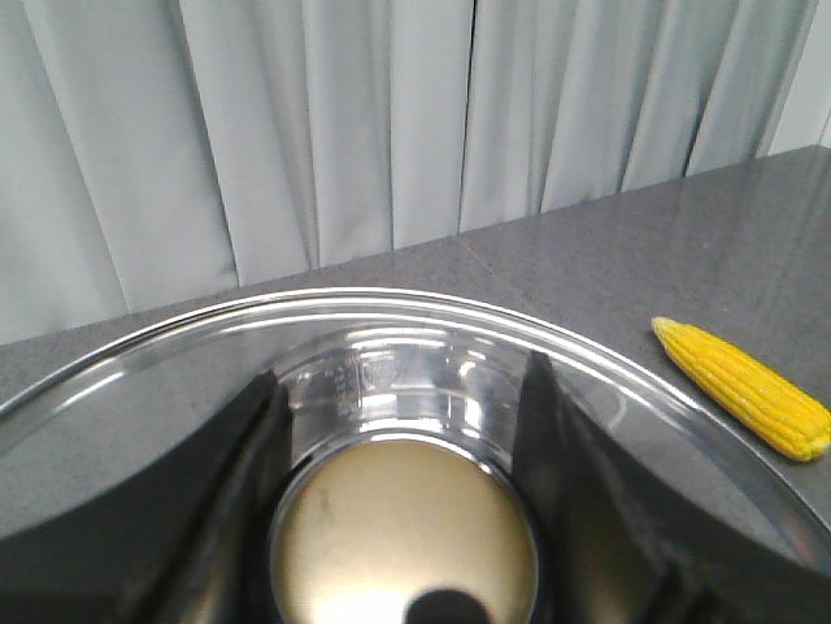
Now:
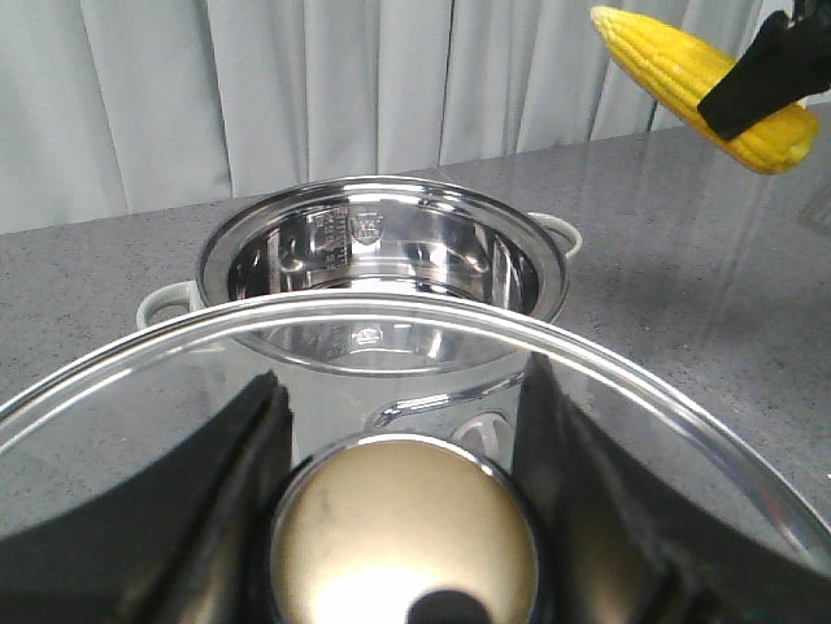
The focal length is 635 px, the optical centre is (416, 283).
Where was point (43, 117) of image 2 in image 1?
[30, 229]
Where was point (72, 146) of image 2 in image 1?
[63, 254]
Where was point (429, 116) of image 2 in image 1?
[446, 186]
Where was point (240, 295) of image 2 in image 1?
hidden
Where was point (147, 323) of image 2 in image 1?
hidden
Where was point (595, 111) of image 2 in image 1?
[625, 162]
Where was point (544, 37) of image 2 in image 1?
[570, 95]
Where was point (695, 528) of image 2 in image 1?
on the gripper
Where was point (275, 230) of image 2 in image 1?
hidden
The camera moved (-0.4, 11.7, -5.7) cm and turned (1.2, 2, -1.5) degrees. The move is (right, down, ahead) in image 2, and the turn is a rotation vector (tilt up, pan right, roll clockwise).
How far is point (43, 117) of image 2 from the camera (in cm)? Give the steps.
Match in image 1: (30, 229)
Lens distortion: small
Corrected for the turn = (30, 229) rotated by (-1.2, -2, 1.5) degrees = (1, 231)
Parallax in y = 231 − 117 = 114 px
Pixels from centre = 231 − 283 = -52 px
Depth = (focal length × move down − pixels from centre × move ahead) ÷ parallax = (635 × 11.7 − (-52) × (-5.7)) ÷ 114 = (7429.5 − 296.4) ÷ 114 = 7133.1 ÷ 114 = 62.6 cm
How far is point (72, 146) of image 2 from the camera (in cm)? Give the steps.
Match in image 1: (63, 254)
Lens distortion: small
Corrected for the turn = (63, 254) rotated by (-1.2, -2, 1.5) degrees = (34, 257)
Parallax in y = 257 − 146 = 111 px
Pixels from centre = 257 − 283 = -26 px
Depth = (focal length × move down − pixels from centre × move ahead) ÷ parallax = (635 × 11.7 − (-26) × (-5.7)) ÷ 111 = (7429.5 − 148.2) ÷ 111 = 7281.3 ÷ 111 = 65.6 cm
